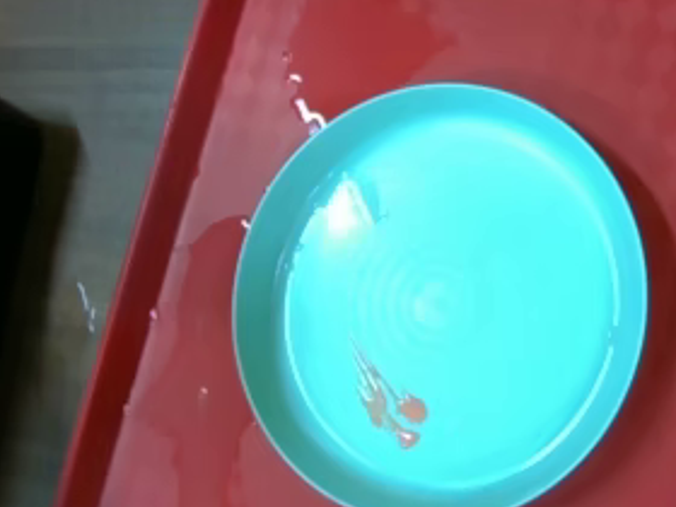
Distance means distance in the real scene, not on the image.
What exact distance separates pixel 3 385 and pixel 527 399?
0.967 feet

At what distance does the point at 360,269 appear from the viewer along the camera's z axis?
1.183 feet

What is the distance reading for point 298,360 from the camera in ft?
1.212

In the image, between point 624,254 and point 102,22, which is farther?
point 102,22

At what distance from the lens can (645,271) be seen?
283 mm

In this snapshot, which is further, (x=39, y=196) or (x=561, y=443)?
(x=39, y=196)

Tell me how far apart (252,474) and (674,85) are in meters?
0.256

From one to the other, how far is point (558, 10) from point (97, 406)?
0.949 feet

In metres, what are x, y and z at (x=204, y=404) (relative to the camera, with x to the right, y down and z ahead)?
(-0.062, 0.073, 0.393)

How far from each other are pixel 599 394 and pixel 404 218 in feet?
0.385

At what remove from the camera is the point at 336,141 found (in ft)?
1.196

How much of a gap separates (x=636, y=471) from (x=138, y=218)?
265 mm

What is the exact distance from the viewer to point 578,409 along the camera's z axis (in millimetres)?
302

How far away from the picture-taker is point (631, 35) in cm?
31.7

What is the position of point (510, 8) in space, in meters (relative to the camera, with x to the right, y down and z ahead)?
(0.077, -0.109, 0.346)

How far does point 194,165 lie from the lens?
41.8 cm

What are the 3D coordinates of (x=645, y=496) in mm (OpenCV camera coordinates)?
(119, 95, 286)

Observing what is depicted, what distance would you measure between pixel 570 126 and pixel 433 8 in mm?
90

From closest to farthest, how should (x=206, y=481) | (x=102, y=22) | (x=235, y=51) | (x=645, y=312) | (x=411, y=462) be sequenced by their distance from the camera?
(x=645, y=312), (x=411, y=462), (x=206, y=481), (x=235, y=51), (x=102, y=22)

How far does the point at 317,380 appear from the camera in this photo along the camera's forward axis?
0.363 m

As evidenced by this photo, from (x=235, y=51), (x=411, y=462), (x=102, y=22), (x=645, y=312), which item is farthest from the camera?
(x=102, y=22)

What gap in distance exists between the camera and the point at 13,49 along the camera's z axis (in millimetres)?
500

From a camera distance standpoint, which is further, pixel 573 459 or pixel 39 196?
pixel 39 196
